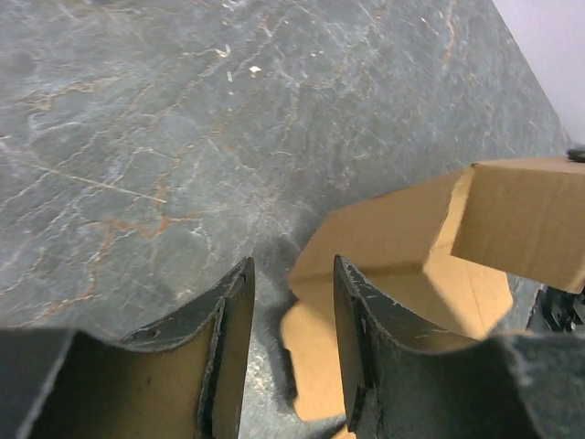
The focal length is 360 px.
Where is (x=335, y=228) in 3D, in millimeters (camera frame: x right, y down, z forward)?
(23, 5, 223)

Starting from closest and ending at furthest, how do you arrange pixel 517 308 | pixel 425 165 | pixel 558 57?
pixel 425 165
pixel 517 308
pixel 558 57

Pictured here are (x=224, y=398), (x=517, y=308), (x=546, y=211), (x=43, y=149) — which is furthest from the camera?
(x=517, y=308)

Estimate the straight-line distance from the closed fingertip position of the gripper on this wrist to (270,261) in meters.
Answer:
0.08

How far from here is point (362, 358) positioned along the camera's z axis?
0.250ft

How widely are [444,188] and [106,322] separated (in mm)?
167

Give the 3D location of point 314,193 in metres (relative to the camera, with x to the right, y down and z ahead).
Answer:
(0.012, -0.019, 0.260)

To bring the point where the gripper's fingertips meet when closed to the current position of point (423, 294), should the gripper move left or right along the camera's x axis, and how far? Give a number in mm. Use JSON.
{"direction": "right", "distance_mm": 52}

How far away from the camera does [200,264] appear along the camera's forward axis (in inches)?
7.97

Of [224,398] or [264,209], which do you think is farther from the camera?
[264,209]

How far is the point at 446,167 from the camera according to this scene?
363mm

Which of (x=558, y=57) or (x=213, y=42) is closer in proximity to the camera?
(x=213, y=42)

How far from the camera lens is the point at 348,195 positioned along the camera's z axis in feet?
0.91

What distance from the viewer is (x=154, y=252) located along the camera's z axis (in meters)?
0.19

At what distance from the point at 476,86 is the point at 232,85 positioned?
0.34 m

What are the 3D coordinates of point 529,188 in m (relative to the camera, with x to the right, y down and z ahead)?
(0.083, -0.011, 0.127)

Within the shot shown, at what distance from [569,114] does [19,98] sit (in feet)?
2.38

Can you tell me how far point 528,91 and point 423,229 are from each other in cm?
53.2

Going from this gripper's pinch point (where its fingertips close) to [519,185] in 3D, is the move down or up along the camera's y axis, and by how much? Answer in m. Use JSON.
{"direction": "up", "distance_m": 0.032}

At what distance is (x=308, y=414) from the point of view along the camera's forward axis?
0.687ft

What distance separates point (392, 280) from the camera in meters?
0.15

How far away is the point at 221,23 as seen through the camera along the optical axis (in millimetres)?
252

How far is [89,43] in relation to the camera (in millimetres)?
198

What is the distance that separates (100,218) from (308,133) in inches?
6.13

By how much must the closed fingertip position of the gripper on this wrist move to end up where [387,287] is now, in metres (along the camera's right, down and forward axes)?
(0.040, 0.009, 0.003)

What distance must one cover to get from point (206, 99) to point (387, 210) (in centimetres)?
13.6

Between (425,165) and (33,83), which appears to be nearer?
(33,83)
